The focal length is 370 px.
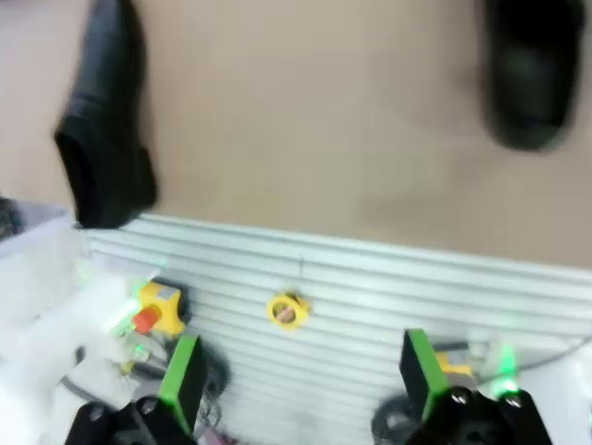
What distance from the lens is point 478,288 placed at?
45.0 centimetres

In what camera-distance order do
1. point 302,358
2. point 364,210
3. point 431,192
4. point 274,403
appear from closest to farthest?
point 431,192 → point 364,210 → point 302,358 → point 274,403

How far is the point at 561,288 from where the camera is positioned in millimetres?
405

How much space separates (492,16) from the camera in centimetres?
17.4

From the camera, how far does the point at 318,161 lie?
1.077 ft

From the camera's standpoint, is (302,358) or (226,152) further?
(302,358)

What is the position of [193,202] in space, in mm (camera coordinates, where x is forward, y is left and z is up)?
(393, 112, 22)

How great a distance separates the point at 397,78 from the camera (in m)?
0.280

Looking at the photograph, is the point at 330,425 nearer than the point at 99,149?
No

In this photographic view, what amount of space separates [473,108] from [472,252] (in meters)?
0.127

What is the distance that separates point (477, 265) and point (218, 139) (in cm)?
35.6

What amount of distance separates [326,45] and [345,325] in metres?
0.405

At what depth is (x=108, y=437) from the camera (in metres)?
0.085

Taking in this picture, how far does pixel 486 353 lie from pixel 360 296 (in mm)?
209

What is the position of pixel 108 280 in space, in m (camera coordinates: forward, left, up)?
(0.661, 0.374, -0.113)

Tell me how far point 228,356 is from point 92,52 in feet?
1.851

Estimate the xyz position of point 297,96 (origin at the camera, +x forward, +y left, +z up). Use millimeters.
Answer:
(314, -1, 112)

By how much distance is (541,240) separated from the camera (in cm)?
27.7

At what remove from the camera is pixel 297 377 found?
624 mm

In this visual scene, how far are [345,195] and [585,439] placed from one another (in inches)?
17.16

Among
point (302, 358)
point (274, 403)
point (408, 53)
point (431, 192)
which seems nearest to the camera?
point (408, 53)

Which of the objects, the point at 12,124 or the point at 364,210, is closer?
the point at 364,210

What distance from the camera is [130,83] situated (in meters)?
0.333
